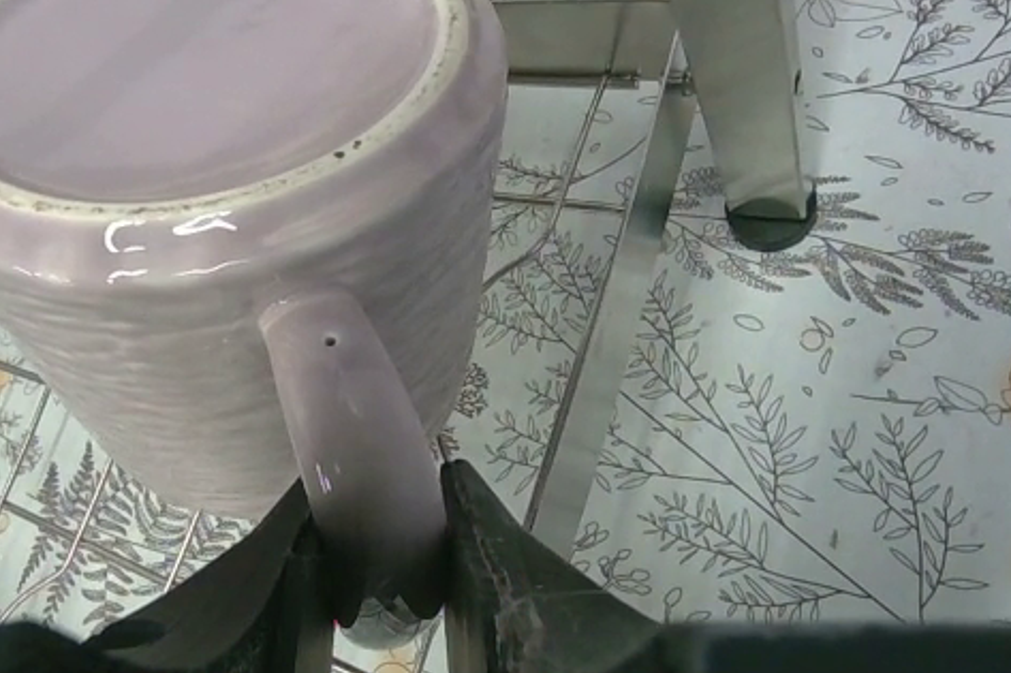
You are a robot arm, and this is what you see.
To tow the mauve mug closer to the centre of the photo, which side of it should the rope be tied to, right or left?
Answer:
right
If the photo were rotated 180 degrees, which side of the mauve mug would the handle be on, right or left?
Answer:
left
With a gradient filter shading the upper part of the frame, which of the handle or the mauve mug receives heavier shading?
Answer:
the mauve mug
